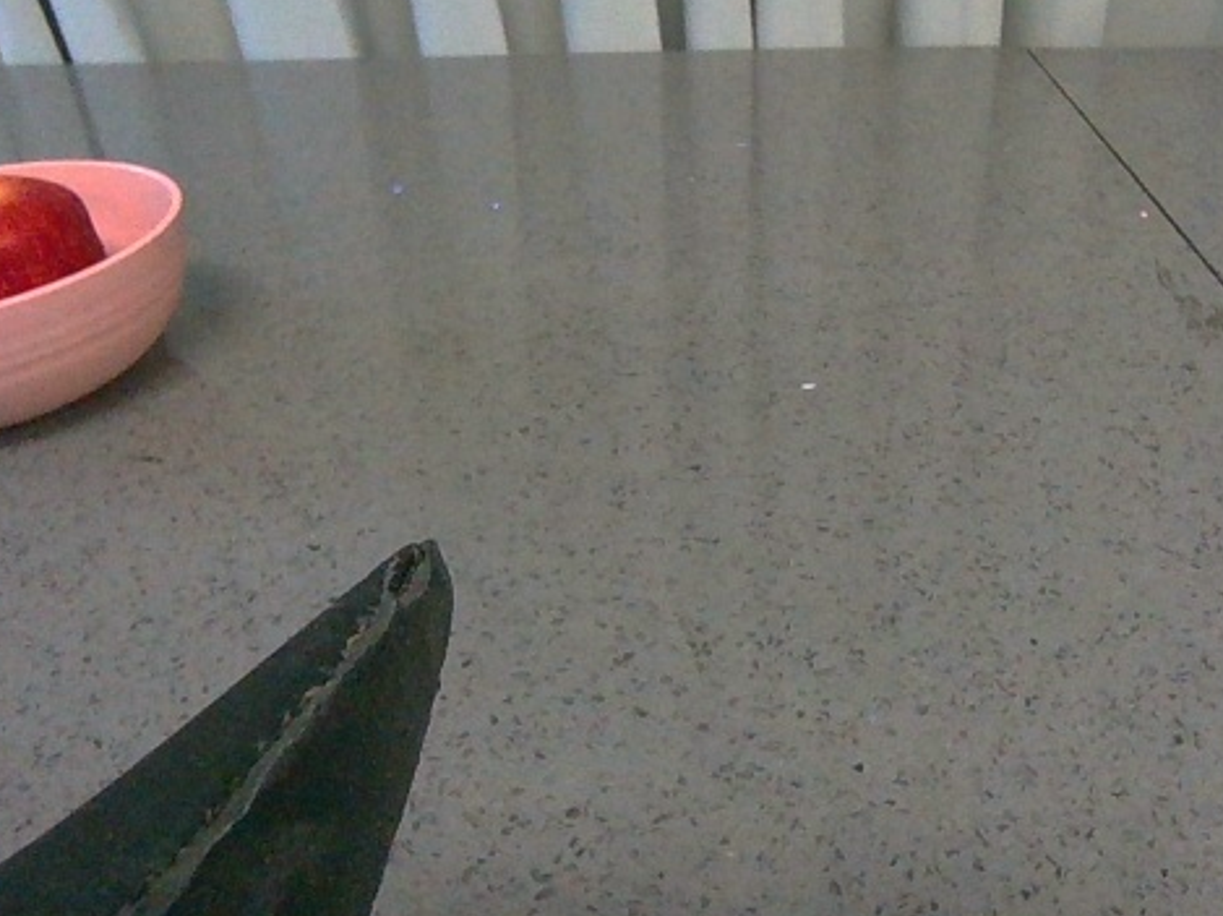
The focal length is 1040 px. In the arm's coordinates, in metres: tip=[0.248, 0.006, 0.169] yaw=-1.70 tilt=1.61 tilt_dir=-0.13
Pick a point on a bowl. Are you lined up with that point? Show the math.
Bowl: pixel (37, 296)
Where the gripper would land if lowered straight down: below the image
Gap right in the image ≈ -0.222 m
Gap up in the image ≈ 0.195 m
Image right, in the arm's axes = (cos(yaw), sin(yaw)) = (cos(-1.70), sin(-1.70)) = (-0.129, -0.992)
Image up, in the arm's axes = (-sin(yaw), cos(yaw)) = (0.992, -0.129)
Move = gap right × image right + gap up × image up = -0.222 × (-0.129, -0.992) + 0.195 × (0.992, -0.129) = (0.222, 0.195) m
New position = tip + move = (0.248, 0.006) + (0.222, 0.195) = (0.470, 0.201) m
Distance to move = √(0.222² + 0.195²) = 0.295 m
Lined up (within 0.02 m)? 0.295 ≥ 0.02, so no
